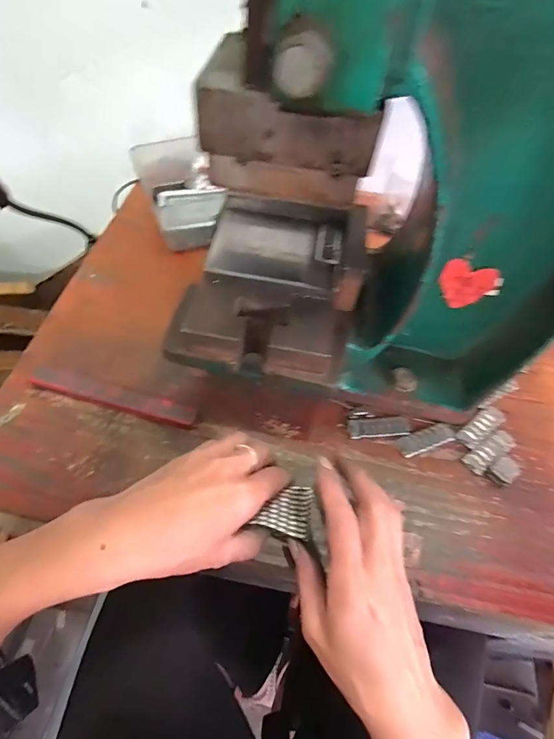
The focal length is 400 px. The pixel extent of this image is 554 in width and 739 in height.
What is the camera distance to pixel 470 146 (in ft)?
0.789

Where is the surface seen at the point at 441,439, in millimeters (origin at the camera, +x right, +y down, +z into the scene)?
(143, 62, 357)

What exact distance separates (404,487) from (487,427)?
100 mm

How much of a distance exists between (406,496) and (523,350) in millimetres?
141

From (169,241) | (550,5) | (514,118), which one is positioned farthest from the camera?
(169,241)

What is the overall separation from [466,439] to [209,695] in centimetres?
38.1

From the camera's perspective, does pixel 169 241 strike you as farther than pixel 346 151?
Yes

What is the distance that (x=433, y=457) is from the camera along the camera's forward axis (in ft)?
1.138

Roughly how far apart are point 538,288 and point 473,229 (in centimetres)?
7.0

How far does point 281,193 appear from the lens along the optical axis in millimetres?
278

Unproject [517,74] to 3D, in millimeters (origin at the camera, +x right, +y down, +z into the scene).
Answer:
(119, -146, 212)

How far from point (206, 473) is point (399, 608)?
0.136 m

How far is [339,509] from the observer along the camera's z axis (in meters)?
0.237

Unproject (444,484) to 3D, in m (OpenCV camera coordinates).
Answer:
(0.137, 0.095, 0.336)

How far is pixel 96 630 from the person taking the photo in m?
0.434

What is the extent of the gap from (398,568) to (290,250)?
9.12 inches

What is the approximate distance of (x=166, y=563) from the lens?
0.221m

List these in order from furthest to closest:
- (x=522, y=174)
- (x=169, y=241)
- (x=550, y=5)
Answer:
(x=169, y=241), (x=522, y=174), (x=550, y=5)

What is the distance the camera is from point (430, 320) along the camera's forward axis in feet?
1.158

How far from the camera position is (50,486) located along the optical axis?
308mm

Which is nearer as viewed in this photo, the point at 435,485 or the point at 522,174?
the point at 522,174

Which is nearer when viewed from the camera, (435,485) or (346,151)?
(346,151)

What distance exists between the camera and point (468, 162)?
24.7 centimetres
